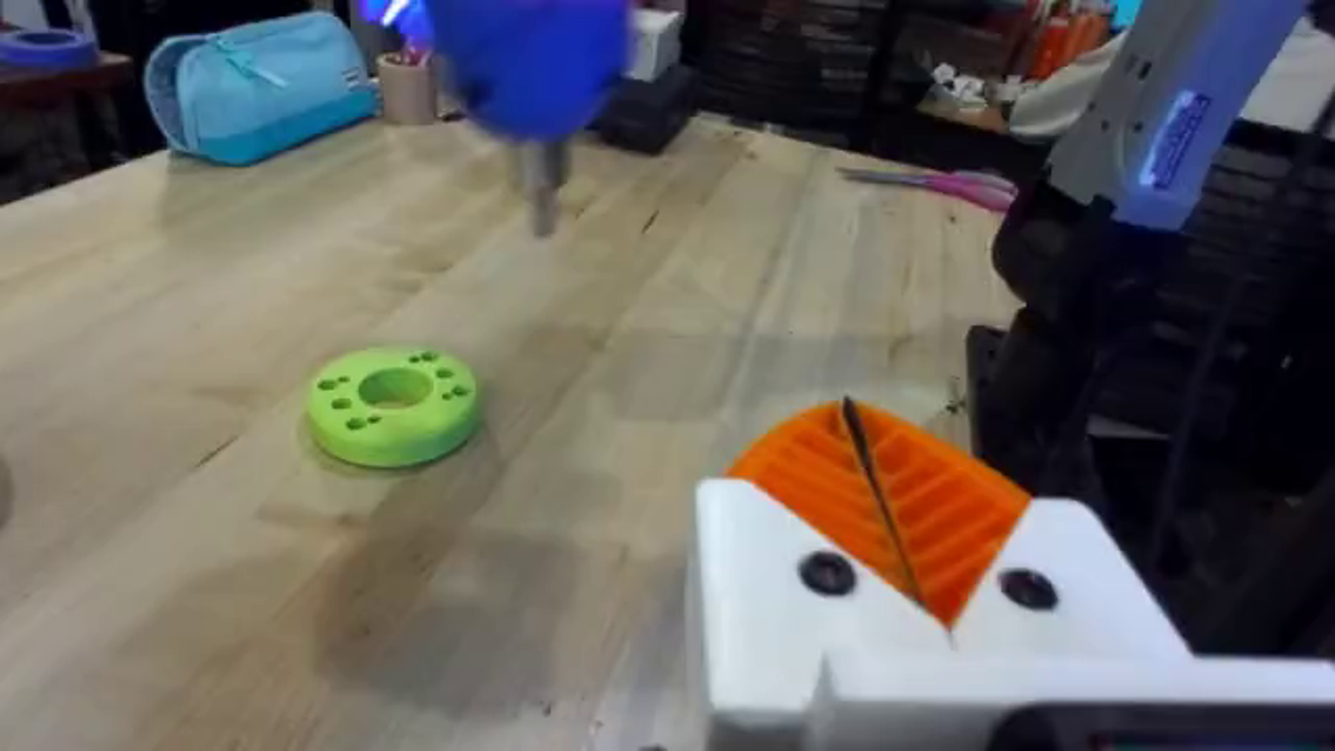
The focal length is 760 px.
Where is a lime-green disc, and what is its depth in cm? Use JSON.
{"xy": [393, 403], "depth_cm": 44.4}
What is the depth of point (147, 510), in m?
0.365
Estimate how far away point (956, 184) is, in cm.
89.3
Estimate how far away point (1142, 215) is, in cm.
38.6
